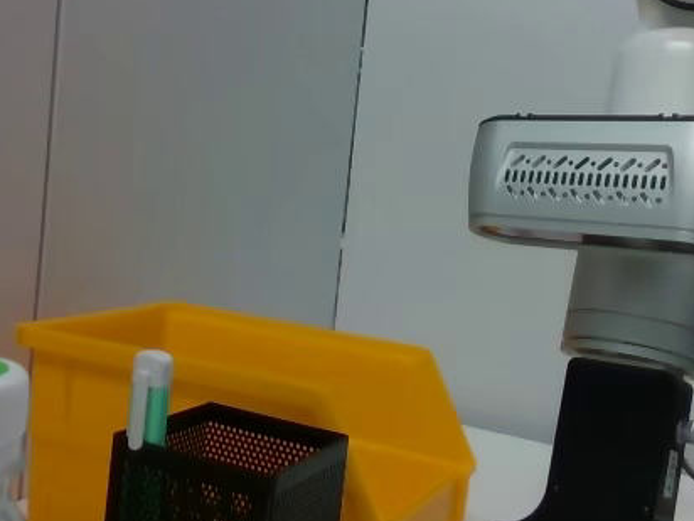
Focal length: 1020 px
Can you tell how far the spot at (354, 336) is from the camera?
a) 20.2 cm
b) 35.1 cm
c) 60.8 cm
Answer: c
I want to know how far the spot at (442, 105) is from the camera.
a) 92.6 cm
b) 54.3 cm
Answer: a
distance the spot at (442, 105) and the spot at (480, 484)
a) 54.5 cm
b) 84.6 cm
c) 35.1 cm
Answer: c
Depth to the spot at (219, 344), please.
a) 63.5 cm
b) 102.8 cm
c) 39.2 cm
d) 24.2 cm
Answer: a
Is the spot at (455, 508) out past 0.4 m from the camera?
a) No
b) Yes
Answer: b
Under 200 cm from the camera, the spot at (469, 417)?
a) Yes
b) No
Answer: a
